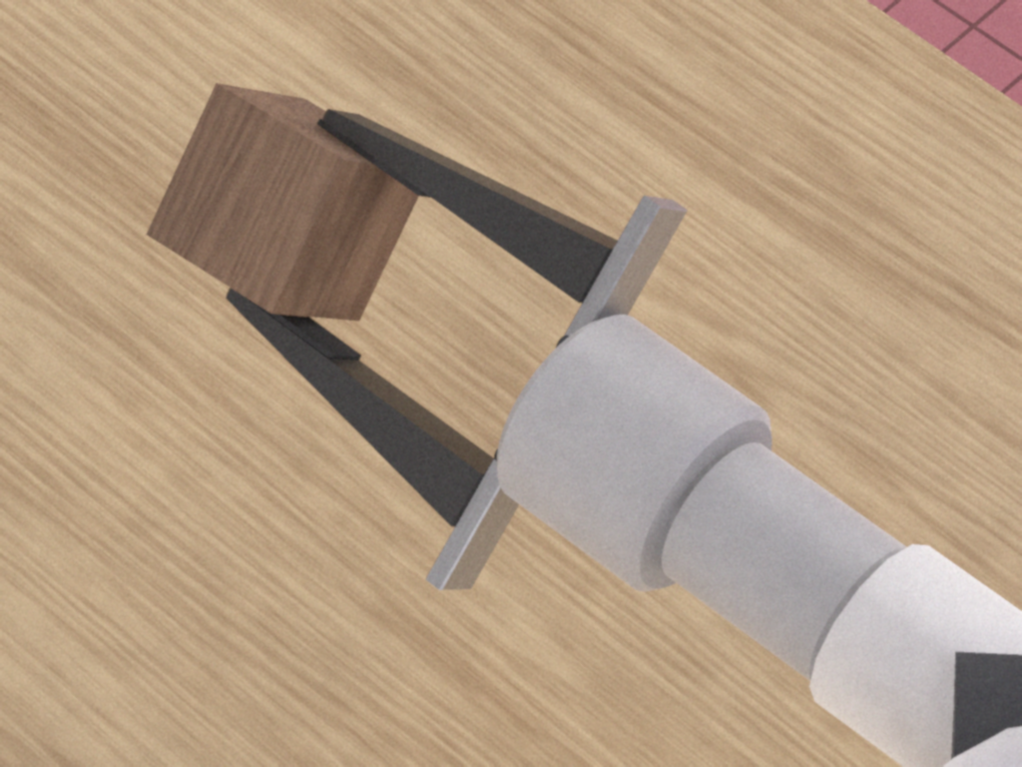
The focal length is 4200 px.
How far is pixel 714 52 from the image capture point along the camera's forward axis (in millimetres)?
1314

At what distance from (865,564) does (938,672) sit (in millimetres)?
36

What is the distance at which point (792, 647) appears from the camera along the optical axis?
106.8cm

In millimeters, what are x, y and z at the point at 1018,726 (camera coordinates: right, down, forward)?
(123, 83, 1020)

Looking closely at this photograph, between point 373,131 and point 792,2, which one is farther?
point 792,2

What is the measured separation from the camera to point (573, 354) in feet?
3.588

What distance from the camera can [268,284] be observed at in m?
1.138

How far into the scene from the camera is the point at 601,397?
1.086m

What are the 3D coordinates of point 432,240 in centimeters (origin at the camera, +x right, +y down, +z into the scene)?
(-2.4, -4.3, 127.4)

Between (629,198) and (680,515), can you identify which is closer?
(680,515)

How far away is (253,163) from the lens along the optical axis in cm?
114.2

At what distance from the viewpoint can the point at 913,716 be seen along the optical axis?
1044mm

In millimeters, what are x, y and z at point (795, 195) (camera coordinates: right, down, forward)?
(87, -57, 1279)

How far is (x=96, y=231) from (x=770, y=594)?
11.99 inches

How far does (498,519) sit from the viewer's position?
1.130 metres

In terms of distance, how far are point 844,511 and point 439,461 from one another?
4.60 inches

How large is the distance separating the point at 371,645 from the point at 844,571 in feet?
0.589

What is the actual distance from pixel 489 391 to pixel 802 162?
0.419ft

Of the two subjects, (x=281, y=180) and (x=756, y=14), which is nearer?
(x=281, y=180)

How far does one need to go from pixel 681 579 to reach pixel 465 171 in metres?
0.131

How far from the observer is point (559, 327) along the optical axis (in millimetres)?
1252
